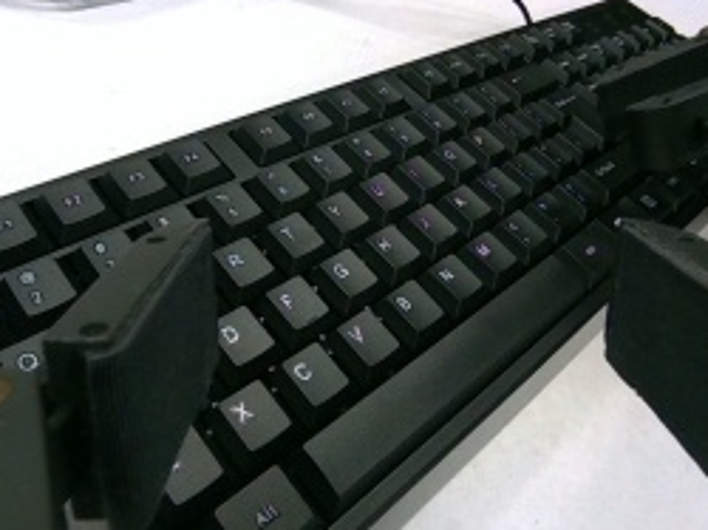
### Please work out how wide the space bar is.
1.6 cm

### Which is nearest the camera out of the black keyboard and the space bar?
the space bar

